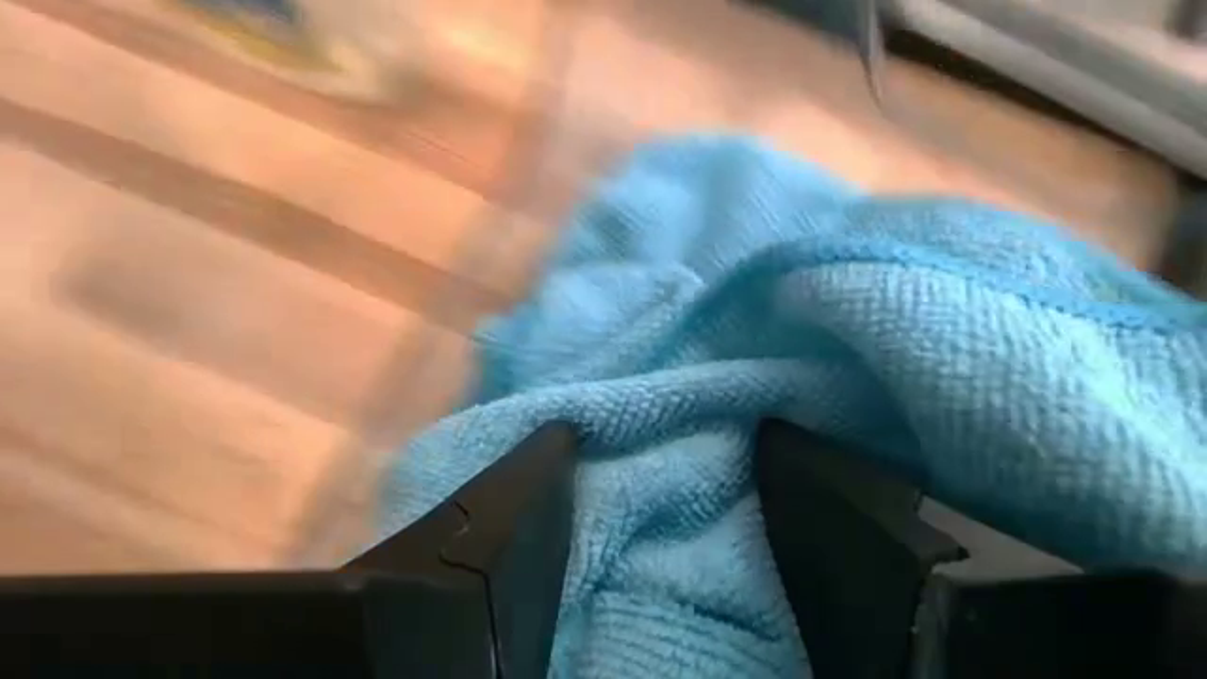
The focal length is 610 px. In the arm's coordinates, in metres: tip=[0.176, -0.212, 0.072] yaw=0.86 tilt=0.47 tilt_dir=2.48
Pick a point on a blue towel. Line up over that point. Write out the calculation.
Blue towel: at (906, 378)
Going straight down, the gripper lands at: (674, 443)
Gap right in the image ≈ 0.033 m
Gap up in the image ≈ 0.012 m
Image right, in the arm's axes = (cos(yaw), sin(yaw)) = (cos(0.86), sin(0.86)) = (0.652, 0.758)
Image up, in the arm's axes = (-sin(yaw), cos(yaw)) = (-0.758, 0.652)
Move = gap right × image right + gap up × image up = 0.033 × (0.652, 0.758) + 0.012 × (-0.758, 0.652) = (0.012, 0.033) m
Target = tip + move = (0.176, -0.212) + (0.012, 0.033) = (0.188, -0.179) m
Length of the move = √(0.012² + 0.033²) = 0.035 m
Lined up to begin with (within 0.02 m)? 0.035 ≥ 0.02, so no
